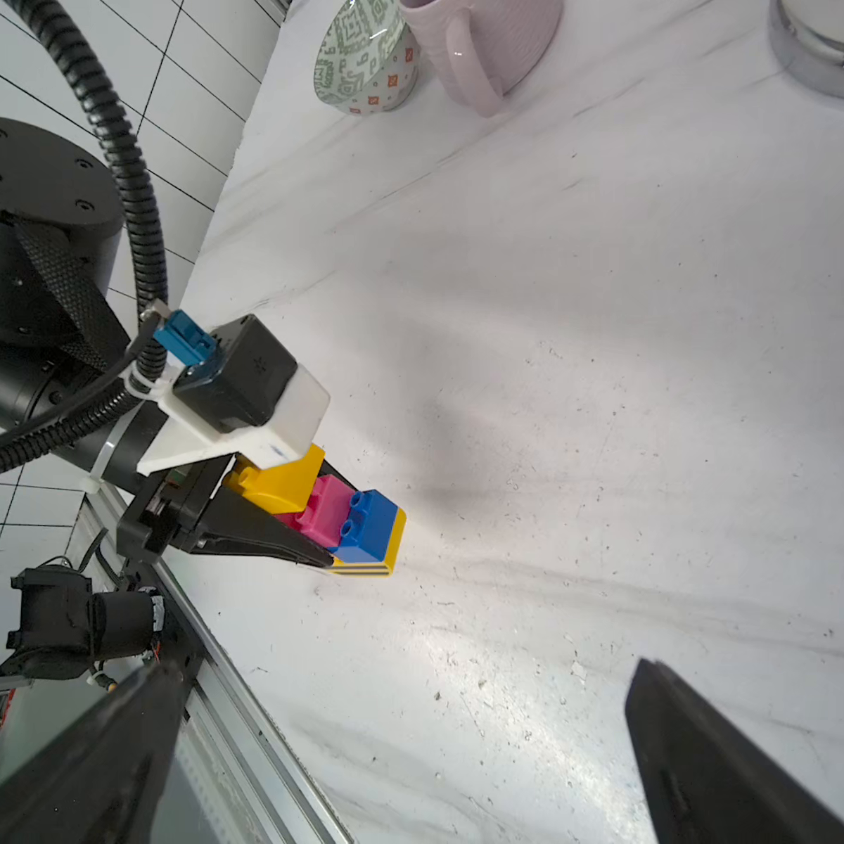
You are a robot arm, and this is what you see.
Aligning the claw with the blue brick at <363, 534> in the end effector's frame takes 0.9 inches to the left and 3.1 inches down.
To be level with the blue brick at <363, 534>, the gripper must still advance 5.6 inches.
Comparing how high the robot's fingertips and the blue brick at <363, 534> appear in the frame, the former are lower.
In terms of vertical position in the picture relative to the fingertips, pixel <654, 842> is further down.
